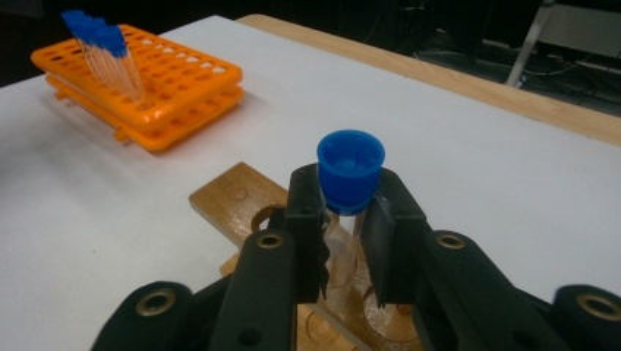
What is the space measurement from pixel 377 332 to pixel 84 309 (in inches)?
7.88

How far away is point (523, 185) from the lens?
0.269 metres

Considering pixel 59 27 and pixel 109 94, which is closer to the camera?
pixel 109 94

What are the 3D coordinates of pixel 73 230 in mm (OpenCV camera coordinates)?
(-185, 43, 247)

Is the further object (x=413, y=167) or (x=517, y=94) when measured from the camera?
(x=517, y=94)

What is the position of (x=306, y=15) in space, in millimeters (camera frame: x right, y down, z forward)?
(-15, -765, 1518)

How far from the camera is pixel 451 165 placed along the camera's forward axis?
0.289 meters

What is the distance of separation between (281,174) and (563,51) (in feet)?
6.789

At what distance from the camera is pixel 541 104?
39.0 cm

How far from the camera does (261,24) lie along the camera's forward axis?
61.2 cm

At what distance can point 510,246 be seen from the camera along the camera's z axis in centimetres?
22.7

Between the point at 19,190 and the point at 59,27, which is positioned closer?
the point at 19,190

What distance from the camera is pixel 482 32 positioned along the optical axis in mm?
1429

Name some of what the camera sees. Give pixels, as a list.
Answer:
- capped tube (349,192)

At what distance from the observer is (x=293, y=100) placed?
0.376m

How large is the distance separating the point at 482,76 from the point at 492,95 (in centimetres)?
147.6

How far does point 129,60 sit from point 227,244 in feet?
0.556

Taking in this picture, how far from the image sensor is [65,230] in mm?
247
